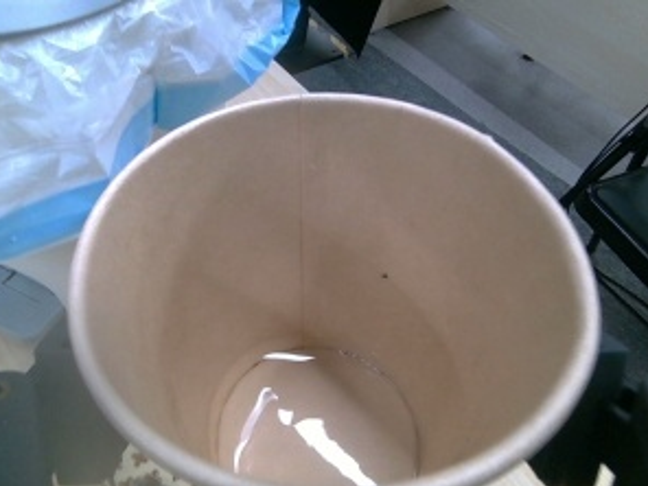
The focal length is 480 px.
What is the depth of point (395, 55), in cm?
173.4
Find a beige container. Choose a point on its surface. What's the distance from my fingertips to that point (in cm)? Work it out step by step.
Where the fingertips would meet: pixel (299, 289), depth ≈ 11.2 cm
Beige container: pixel (322, 222), depth ≈ 11.7 cm
Ahead = object depth − fingertip depth = 11.7 − 11.2 = 0.5 cm
Right of the fingertips ≈ 0.6 cm
Down from the fingertips ≈ -1.6 cm
Straight-line distance = √(ahead² + right² + down²) = √(0.5² + 0.6² + (-1.6)²) = 1.8 cm
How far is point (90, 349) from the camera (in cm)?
6.2
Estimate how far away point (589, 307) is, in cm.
6.2
